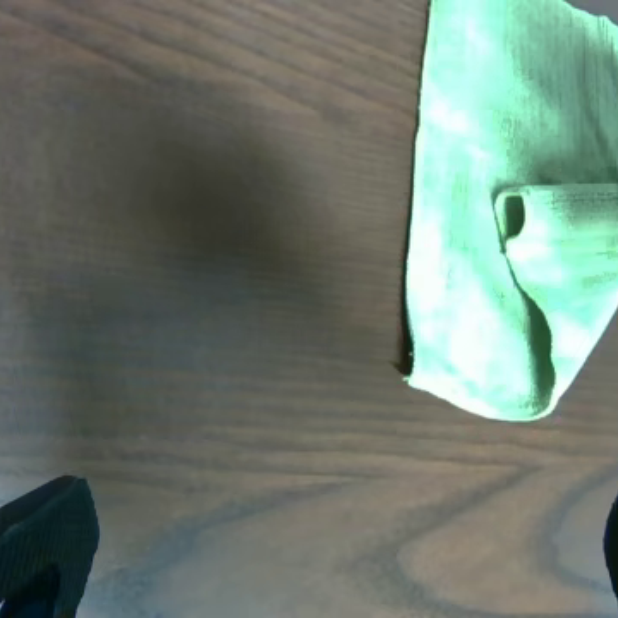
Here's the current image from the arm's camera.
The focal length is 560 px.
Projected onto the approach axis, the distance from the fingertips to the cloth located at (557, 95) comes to 33 cm.
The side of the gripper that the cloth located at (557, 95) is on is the right.
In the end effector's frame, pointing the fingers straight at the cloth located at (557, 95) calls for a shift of 14 cm to the right and 4 cm up.
